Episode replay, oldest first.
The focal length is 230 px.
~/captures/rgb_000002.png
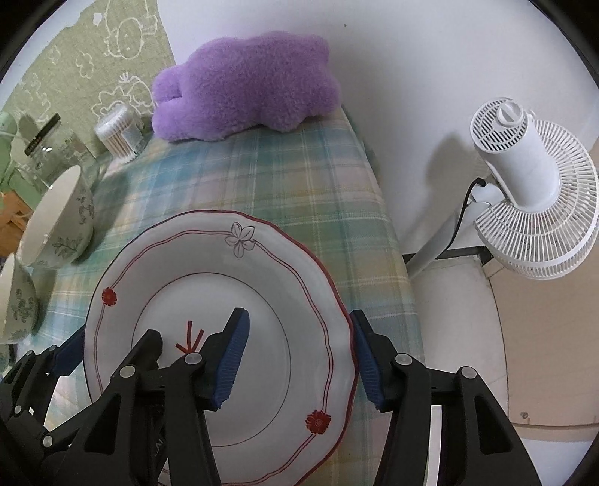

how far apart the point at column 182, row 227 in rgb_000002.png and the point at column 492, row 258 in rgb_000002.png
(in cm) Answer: 119.2
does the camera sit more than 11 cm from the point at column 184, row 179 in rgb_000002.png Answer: yes
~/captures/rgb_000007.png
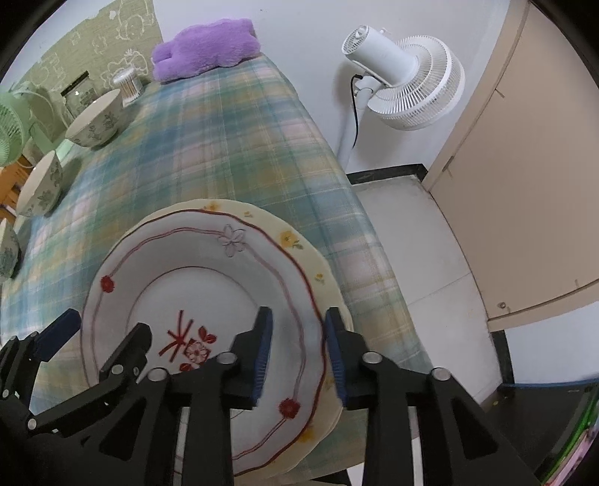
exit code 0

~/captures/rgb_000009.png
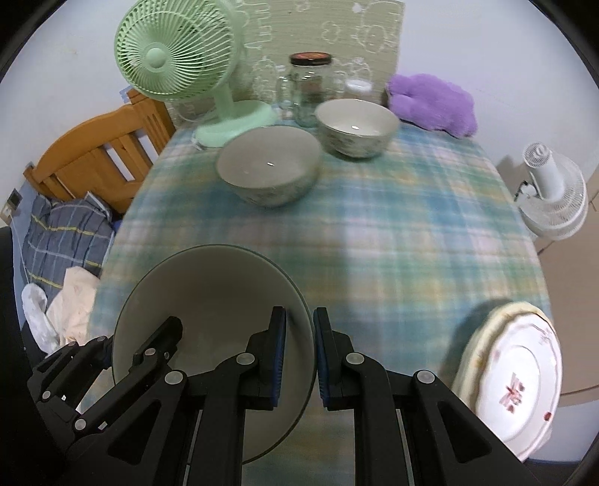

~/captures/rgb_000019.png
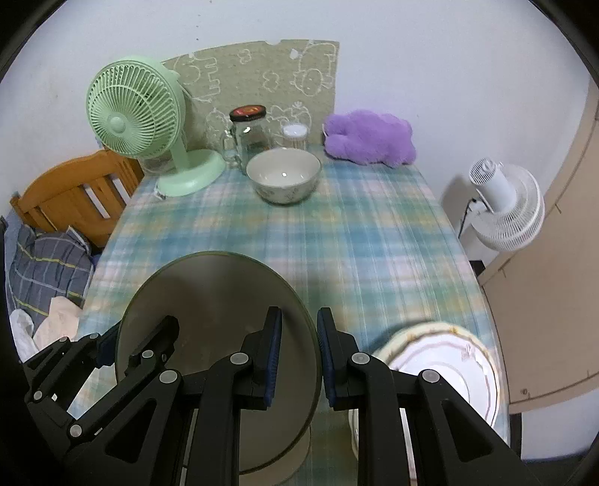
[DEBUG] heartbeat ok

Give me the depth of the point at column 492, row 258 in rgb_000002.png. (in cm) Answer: 79.9
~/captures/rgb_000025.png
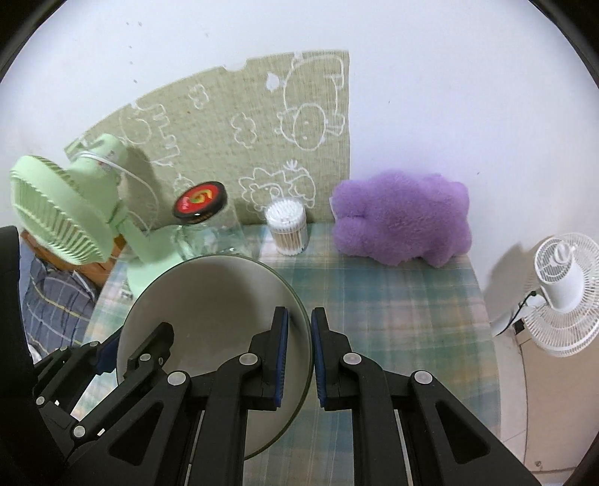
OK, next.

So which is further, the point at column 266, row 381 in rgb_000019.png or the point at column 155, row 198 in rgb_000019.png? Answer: point at column 155, row 198 in rgb_000019.png
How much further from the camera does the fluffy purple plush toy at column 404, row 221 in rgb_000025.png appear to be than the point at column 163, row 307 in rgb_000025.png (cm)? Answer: 13.8
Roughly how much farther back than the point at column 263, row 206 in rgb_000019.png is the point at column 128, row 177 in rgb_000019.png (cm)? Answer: 10.6
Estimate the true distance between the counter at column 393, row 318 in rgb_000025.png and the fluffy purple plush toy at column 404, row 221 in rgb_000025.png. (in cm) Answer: 12.8
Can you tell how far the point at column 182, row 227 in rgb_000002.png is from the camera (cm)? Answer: 12.9
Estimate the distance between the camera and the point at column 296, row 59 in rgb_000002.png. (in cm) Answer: 17.2
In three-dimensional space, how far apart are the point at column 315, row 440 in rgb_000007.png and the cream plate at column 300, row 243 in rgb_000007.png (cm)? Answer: 11.6
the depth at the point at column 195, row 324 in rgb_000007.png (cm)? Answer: 14.1
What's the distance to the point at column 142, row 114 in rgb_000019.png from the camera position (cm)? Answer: 23.9
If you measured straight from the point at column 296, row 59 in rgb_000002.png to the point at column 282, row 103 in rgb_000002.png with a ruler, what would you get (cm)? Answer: 5.5
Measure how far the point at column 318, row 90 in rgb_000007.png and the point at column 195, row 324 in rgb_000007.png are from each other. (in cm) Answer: 69.1
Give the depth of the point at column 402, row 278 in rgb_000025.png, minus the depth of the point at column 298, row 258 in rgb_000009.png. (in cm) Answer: 5.7
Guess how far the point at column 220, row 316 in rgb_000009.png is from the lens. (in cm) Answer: 14.7
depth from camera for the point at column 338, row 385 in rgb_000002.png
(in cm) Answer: 8.6
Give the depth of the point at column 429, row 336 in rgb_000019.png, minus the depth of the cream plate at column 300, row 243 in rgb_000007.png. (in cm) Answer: 8.0
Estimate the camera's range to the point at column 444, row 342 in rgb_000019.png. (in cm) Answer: 21.5
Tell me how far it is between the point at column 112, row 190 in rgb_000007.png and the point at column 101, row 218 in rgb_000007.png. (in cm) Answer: 4.3
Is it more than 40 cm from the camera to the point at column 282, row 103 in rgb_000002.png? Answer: no
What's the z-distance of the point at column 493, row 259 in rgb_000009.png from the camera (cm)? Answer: 23.5
